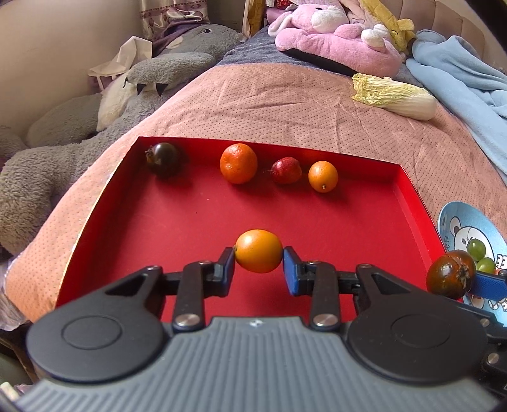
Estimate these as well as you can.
If you packed items into a bag while scanning the picture left to right, would the small orange fruit located at (x=323, y=176) go in after the dark tomato located at (x=163, y=159)?
yes

Which direction, left or right as seen by the camera, moves the napa cabbage horizontally farther from the dark tomato located at (x=163, y=159)?
right

If the napa cabbage and the mandarin located at (x=238, y=163) were towed in a line straight toward the camera, would the napa cabbage be in front?
no

Looking at a see-through print of this image from behind, is the napa cabbage to the left or right of the mandarin located at (x=238, y=163)?
left

Rebuilding this photo as paper cutout layers, should the napa cabbage be placed in front of the mandarin located at (x=238, y=163)?
no

To wedge a folded napkin into the gap between the small orange fruit located at (x=323, y=176) and the mandarin located at (x=238, y=163), which side of the mandarin located at (x=238, y=163) should it go against, from the camera's view: left or right?
right

